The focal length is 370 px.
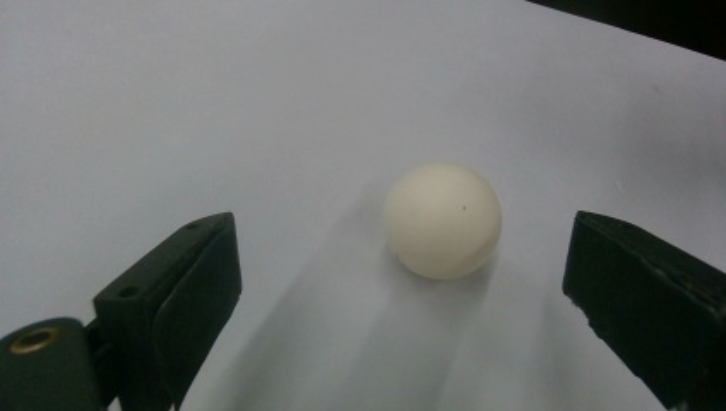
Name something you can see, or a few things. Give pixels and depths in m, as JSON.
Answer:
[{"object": "cream-white ball", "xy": [442, 221], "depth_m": 0.110}]

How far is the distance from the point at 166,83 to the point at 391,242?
156 mm

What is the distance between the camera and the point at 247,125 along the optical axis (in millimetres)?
180

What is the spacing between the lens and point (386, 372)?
0.113 metres

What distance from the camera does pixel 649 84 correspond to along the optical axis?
247 mm

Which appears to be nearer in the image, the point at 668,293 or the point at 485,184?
the point at 668,293

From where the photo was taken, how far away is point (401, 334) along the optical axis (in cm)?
12.1

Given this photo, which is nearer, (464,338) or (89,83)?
(464,338)

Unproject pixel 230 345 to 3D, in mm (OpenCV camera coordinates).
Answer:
(-40, 43, 113)

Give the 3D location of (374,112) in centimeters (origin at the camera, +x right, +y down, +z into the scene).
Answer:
(0.7, -4.9, 19.7)

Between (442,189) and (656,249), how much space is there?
53 millimetres

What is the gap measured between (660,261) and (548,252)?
8.2cm

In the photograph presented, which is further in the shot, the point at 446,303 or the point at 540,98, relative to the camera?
the point at 540,98

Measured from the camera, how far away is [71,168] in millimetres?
152

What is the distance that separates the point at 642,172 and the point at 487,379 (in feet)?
0.481

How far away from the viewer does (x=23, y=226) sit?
0.132 meters

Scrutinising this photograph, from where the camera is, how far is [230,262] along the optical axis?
0.286 ft

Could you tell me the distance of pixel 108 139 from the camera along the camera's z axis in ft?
0.541
